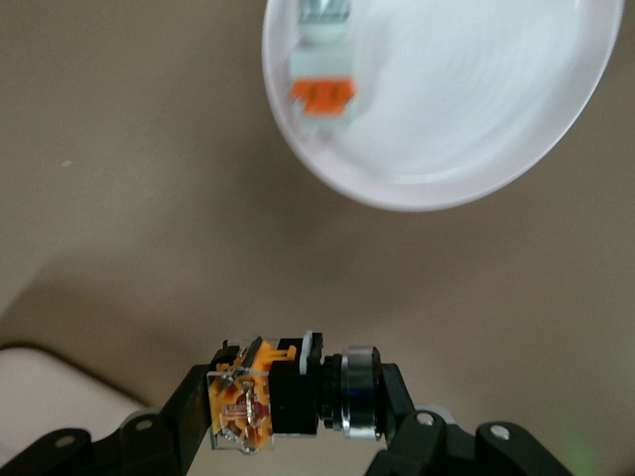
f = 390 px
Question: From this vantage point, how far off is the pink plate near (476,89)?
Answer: 23 cm

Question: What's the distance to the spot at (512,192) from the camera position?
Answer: 27 cm

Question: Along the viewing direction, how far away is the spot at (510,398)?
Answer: 40 cm

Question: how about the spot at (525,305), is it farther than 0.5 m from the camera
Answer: No

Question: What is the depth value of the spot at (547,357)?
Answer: 36 cm

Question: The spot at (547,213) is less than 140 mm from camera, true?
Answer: No

